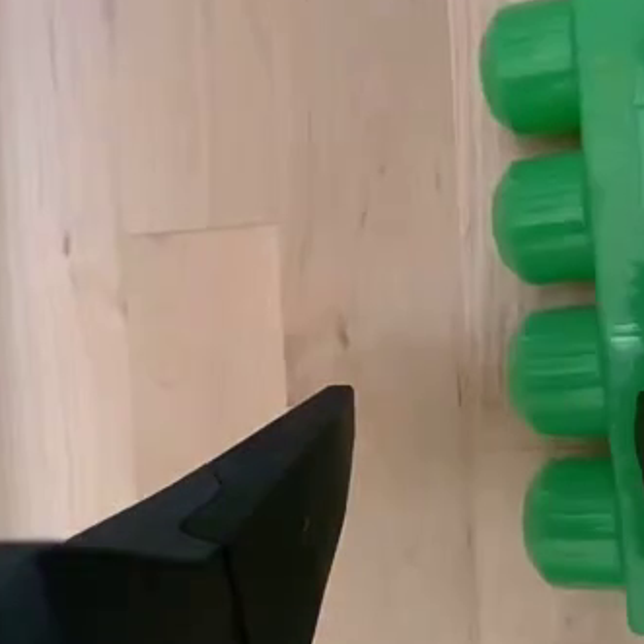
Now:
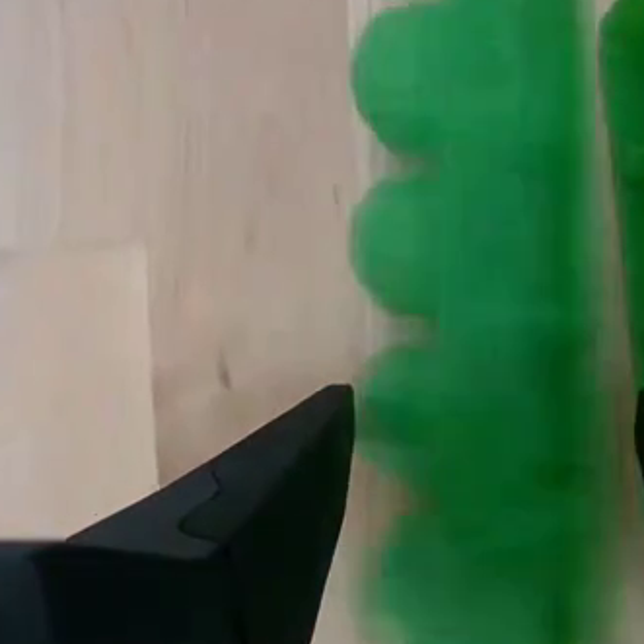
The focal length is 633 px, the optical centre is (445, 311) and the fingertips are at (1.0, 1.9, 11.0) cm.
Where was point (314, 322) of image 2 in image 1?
[421, 290]
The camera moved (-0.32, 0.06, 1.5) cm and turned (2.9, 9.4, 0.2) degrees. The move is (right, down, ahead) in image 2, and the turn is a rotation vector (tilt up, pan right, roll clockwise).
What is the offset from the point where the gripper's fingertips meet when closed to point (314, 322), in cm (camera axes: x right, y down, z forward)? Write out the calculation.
Same point in image 1: (421, 290)
Lens distortion: small
Without the rotation = (421, 290) rotated by (-2.9, -9.4, -0.2) degrees = (315, 322)
Shift in x = 315 - 314 = 1 px, too small to triangulate
Estimated depth ≈ 12.9 cm
Right of the camera = (x - centre x) × depth / focal length = (314 - 445) × 12.9 / 633 = -2.7 cm
Down from the camera = (y - centre y) × depth / focal length = (322 - 311) × 12.9 / 633 = 0.2 cm
From the fingertips = (right, down, depth) - fingertips = (-2.7, 0.2, 12.9) - (1.0, 1.9, 11.0) = (-3.7, -1.7, 1.9) cm
Between the fingers? no
